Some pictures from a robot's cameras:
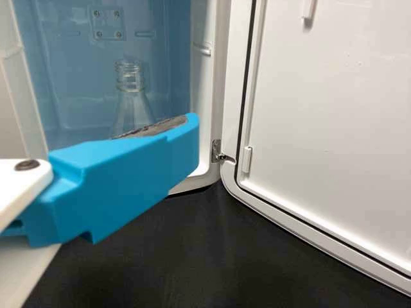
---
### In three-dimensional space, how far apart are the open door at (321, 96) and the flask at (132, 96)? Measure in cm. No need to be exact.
23 cm.

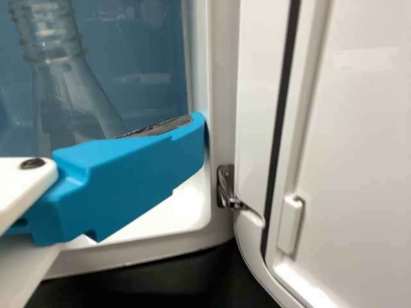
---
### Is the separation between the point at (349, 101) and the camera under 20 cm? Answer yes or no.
Yes.

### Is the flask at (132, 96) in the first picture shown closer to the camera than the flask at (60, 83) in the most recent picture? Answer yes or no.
No.

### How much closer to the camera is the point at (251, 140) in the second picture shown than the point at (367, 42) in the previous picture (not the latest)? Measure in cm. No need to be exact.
7 cm.

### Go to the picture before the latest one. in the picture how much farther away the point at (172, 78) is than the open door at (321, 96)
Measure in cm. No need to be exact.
26 cm.

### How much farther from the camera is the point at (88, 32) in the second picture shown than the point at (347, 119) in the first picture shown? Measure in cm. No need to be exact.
6 cm.

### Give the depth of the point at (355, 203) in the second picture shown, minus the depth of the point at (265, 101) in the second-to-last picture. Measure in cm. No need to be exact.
-19 cm.

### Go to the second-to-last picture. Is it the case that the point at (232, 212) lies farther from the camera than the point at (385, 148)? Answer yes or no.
Yes.

